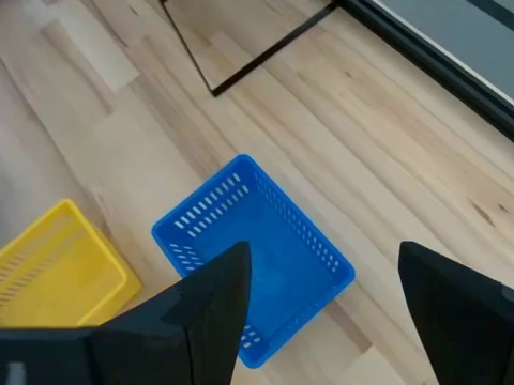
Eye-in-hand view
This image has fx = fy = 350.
Q1. Teleop check — nudging the hand 3 inches forward, would it still be short of the yellow basket at (58, 281)?
A1. Yes

Q2. In the wrist view, how should the gripper be shifted to sit in line with the yellow basket at (58, 281)?
A2. Left 10.4 inches and down 6.3 inches

Q3. The blue basket at (239, 209) is on the left or the right of the end effector?
A3. Left

